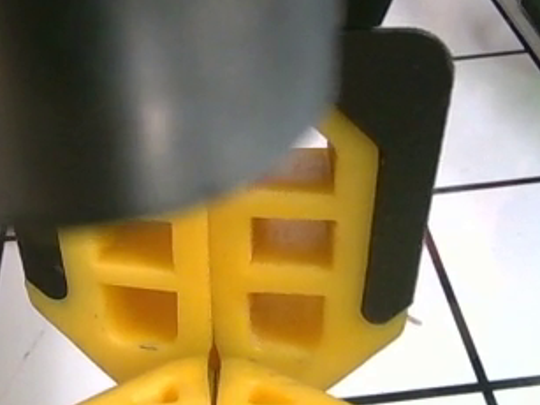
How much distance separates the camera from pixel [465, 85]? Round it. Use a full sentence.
Along the camera's viewing axis, pixel [465, 85] is 40 cm out.

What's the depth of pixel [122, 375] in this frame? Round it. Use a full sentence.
The depth of pixel [122, 375] is 10 cm.

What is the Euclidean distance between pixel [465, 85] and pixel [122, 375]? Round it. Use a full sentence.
Between pixel [465, 85] and pixel [122, 375], the distance is 34 cm.

